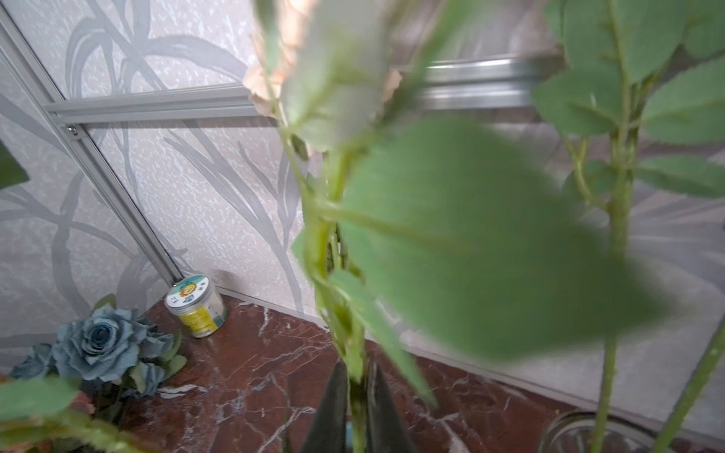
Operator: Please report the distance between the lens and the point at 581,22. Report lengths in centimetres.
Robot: Around 11.4 cm.
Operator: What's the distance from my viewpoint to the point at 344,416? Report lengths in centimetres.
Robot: It's 7.1 cm away.
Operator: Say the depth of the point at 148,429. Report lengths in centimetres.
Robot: I'd say 39.3 cm.
